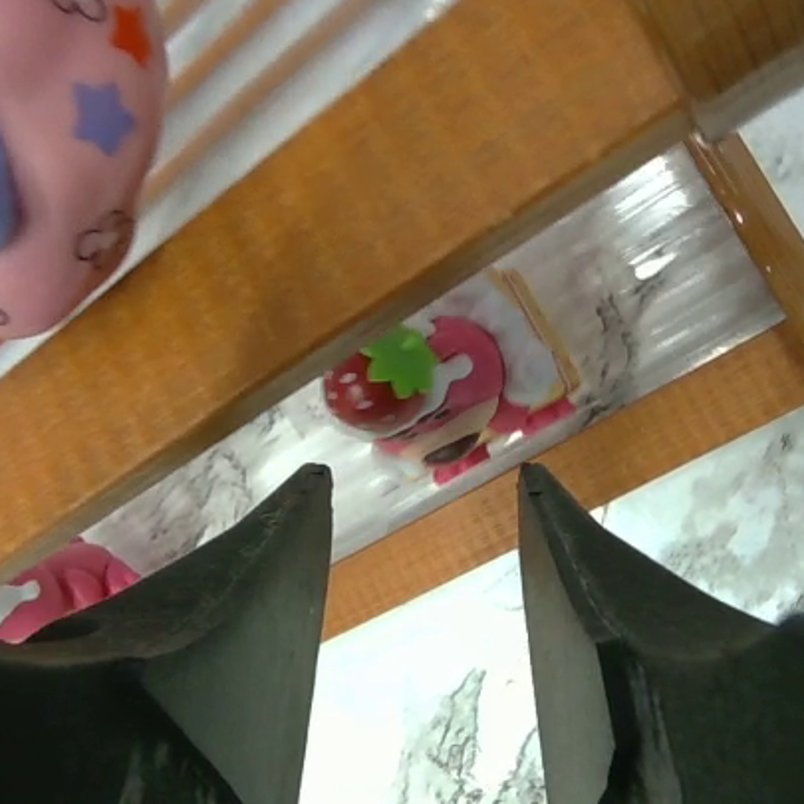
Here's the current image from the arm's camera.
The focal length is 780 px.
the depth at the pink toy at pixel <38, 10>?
65 mm
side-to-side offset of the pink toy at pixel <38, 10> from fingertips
Left by 29 mm
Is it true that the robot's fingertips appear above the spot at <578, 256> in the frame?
No
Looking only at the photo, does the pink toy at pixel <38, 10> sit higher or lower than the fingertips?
Higher
